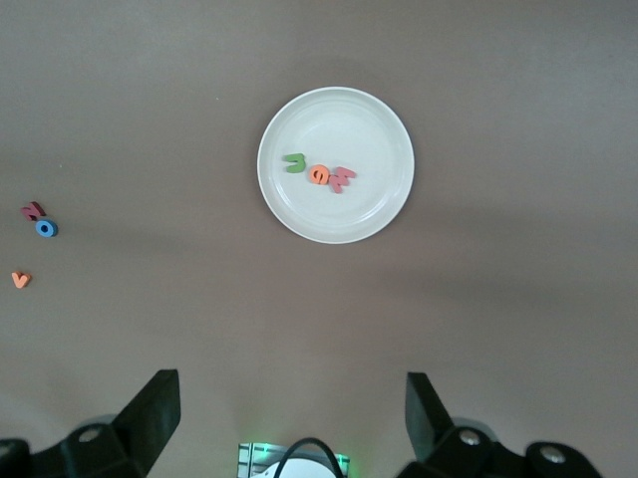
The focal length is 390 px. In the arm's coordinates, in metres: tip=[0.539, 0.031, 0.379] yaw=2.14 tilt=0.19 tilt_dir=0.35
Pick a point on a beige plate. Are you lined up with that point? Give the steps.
Beige plate: at (340, 218)
Spot straight below the gripper: (322, 200)
Gap right in the picture: about 0.024 m
Gap up in the picture: about -0.024 m
Picture right, in the arm's axes = (cos(yaw), sin(yaw)) = (cos(2.14), sin(2.14)) = (-0.539, 0.842)
Picture up, in the arm's axes = (-sin(yaw), cos(yaw)) = (-0.842, -0.539)
Move = gap right * picture right + gap up * picture up = 0.024 * (-0.539, 0.842) + (-0.024) * (-0.842, -0.539) = (0.007, 0.033) m
New position = tip + move = (0.539, 0.031) + (0.007, 0.033) = (0.546, 0.064) m
Length of the move = sqrt(0.007^2 + 0.033^2) = 0.034 m
Lined up (within 0.02 m)? 0.034 >= 0.02, so no
